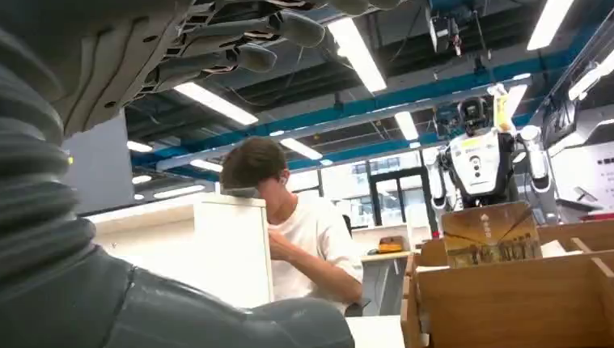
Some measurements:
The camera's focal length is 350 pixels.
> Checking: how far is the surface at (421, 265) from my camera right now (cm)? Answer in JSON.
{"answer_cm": 24.5}
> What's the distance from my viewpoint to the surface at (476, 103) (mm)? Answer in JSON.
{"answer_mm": 2230}
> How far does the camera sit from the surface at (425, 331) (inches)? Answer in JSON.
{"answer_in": 8.5}
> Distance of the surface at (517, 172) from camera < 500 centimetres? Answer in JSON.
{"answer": true}
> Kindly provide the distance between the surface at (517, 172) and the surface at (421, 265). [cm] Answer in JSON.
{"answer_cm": 219.0}
